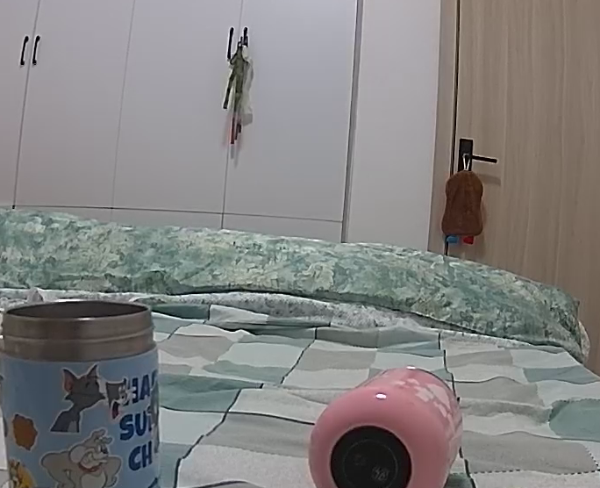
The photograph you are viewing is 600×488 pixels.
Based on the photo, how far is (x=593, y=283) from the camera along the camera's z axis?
2260mm

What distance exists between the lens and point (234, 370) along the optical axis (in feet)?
2.580

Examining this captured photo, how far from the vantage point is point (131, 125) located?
94.69 inches

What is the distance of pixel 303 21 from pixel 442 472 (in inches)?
88.41

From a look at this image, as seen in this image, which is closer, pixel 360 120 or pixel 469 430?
pixel 469 430

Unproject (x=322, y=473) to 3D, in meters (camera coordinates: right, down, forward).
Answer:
(0.013, 0.128, 0.350)

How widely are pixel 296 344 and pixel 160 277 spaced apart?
33.1 cm

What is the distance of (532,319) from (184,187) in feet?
5.063

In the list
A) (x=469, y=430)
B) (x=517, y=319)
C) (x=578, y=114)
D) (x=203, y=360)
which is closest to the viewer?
(x=469, y=430)

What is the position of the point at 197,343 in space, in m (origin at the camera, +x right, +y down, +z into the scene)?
(-0.144, 0.139, 0.906)

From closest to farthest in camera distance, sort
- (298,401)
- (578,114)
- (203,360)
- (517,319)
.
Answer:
(298,401)
(203,360)
(517,319)
(578,114)

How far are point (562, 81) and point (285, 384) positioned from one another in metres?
2.019

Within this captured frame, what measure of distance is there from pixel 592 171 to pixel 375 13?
0.992 metres

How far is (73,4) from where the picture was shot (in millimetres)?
2440

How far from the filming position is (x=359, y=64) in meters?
2.344

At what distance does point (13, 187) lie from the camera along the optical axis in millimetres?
2445

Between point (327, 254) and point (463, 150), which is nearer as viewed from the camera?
point (327, 254)

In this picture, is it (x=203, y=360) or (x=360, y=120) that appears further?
(x=360, y=120)

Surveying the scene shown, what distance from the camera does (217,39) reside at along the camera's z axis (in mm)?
2386

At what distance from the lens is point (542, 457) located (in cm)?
44.9

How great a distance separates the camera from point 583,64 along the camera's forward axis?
7.491 feet

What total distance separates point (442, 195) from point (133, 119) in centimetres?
117.7

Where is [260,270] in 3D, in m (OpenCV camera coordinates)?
(-0.070, 0.047, 1.154)
